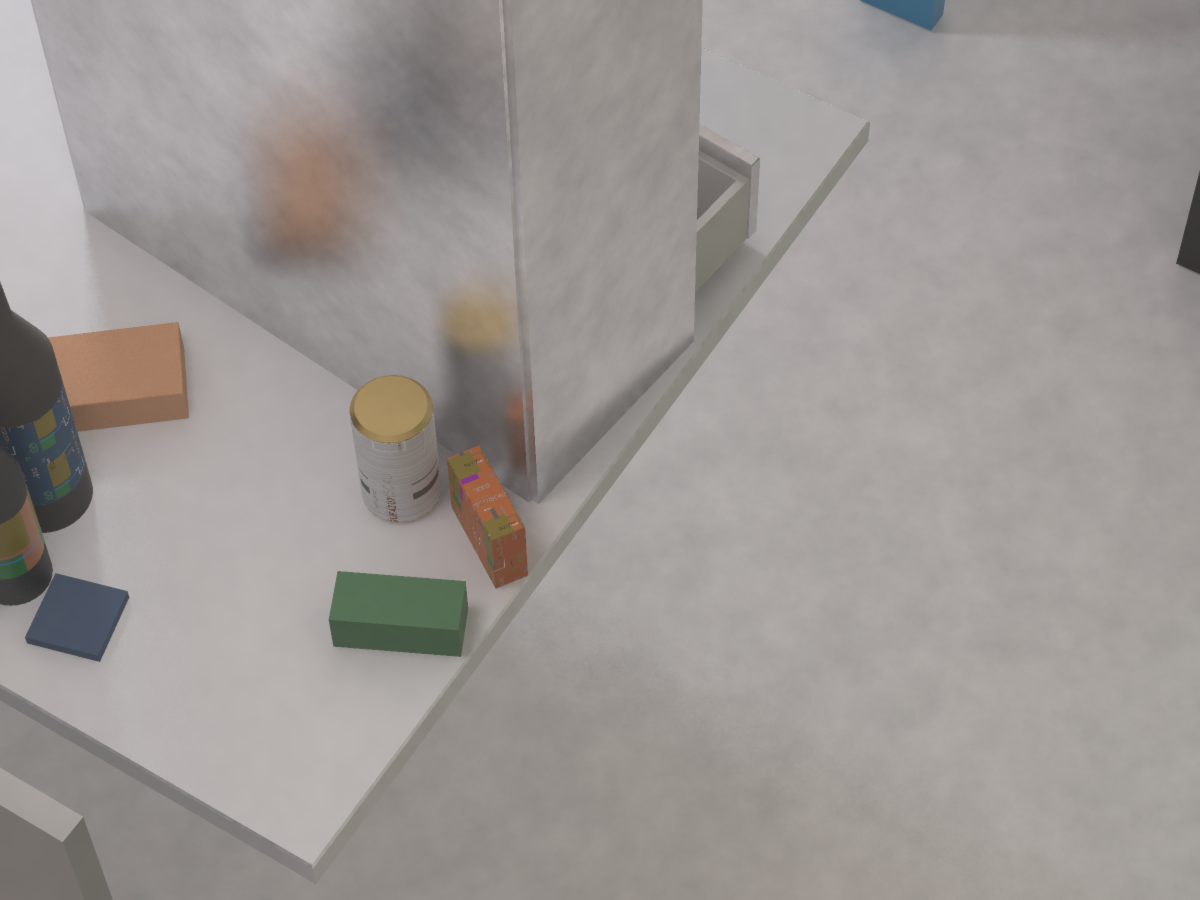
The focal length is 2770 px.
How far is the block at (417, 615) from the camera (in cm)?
219.5
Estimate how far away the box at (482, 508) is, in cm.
223.2
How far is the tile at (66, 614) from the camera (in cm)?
227.9
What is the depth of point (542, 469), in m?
2.25
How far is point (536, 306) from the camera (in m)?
2.07
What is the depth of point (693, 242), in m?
2.26
